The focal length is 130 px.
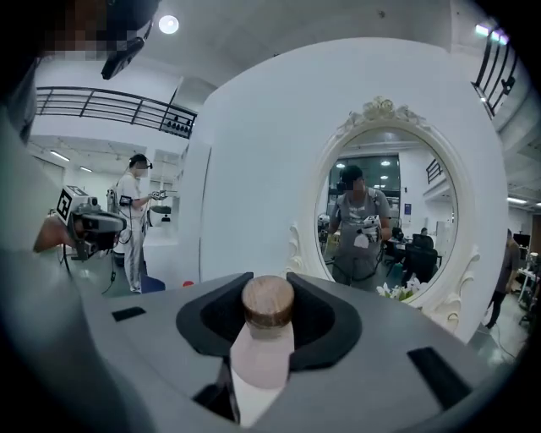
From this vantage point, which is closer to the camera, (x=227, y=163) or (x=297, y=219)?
(x=297, y=219)

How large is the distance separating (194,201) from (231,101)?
3.875 ft

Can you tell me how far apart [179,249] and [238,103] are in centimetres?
157.1

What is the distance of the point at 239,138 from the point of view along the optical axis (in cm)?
84.3

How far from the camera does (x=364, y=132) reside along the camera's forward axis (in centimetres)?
31.2

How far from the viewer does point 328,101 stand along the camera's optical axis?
15.39 inches

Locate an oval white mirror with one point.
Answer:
[388, 211]

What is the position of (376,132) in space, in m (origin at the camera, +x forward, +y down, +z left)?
(0.293, -0.261, -0.332)

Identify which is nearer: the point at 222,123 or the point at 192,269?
the point at 222,123

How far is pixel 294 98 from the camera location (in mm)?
507

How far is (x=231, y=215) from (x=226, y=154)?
1.720ft

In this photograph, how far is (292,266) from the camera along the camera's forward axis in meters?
0.473

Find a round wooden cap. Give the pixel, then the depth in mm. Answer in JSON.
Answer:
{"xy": [269, 302], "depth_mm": 81}

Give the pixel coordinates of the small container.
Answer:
[264,350]

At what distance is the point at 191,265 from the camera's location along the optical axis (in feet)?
4.237

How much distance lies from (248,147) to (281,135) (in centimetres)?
27.5

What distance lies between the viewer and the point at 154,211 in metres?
1.939

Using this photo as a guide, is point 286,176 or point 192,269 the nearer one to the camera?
point 286,176

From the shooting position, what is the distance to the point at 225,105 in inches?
46.72

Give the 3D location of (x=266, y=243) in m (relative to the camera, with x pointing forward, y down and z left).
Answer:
(0.602, 0.135, 0.021)
